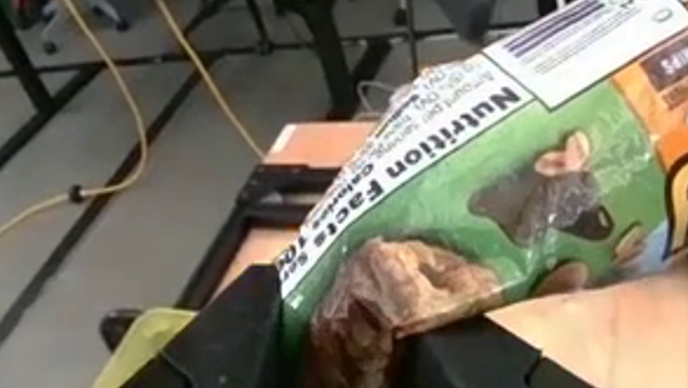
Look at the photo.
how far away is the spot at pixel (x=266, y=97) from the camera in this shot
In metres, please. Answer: About 2.86 m.
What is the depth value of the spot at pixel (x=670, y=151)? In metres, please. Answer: About 0.09 m.
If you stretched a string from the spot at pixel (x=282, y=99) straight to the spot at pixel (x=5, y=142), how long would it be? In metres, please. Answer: About 1.25 m.
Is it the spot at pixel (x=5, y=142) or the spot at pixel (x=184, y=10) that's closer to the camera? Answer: The spot at pixel (x=5, y=142).
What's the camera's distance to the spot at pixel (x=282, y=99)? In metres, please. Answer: About 2.81 m.
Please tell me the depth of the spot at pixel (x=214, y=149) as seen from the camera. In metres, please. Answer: About 2.65 m.
